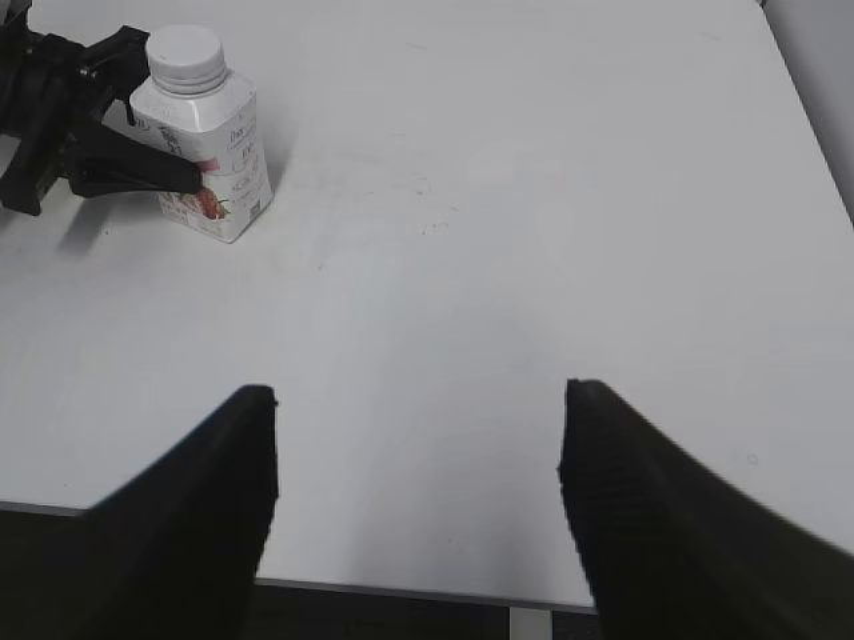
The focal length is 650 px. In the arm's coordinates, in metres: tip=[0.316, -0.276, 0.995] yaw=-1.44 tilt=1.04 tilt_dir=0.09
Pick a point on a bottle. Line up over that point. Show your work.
Bottle: pixel (194, 107)
Going straight down, the gripper lands at: (383, 634)
Offset right in the image ≈ -0.116 m
Offset up in the image ≈ 0.255 m
Image right, in the arm's axes = (cos(yaw), sin(yaw)) = (cos(-1.44), sin(-1.44)) = (0.130, -0.991)
Image up, in the arm's axes = (-sin(yaw), cos(yaw)) = (0.991, 0.130)
Move = offset right * image right + offset up * image up = -0.116 * (0.130, -0.991) + 0.255 * (0.991, 0.130) = (0.238, 0.148) m
New position = tip + move = (0.316, -0.276) + (0.238, 0.148) = (0.554, -0.128) m
Distance to move = sqrt(0.238^2 + 0.148^2) = 0.280 m
Lined up already (within 0.02 m)? 0.280 >= 0.02, so no
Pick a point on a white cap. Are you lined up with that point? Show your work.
White cap: pixel (184, 52)
Going straight down, the gripper lands at: (383, 634)
Offset right in the image ≈ -0.118 m
Offset up in the image ≈ 0.270 m
Image right, in the arm's axes = (cos(yaw), sin(yaw)) = (cos(-1.44), sin(-1.44)) = (0.130, -0.991)
Image up, in the arm's axes = (-sin(yaw), cos(yaw)) = (0.991, 0.130)
Move = offset right * image right + offset up * image up = -0.118 * (0.130, -0.991) + 0.270 * (0.991, 0.130) = (0.252, 0.152) m
New position = tip + move = (0.316, -0.276) + (0.252, 0.152) = (0.568, -0.124) m
Distance to move = sqrt(0.252^2 + 0.152^2) = 0.294 m
Lined up (within 0.02 m)? 0.294 >= 0.02, so no
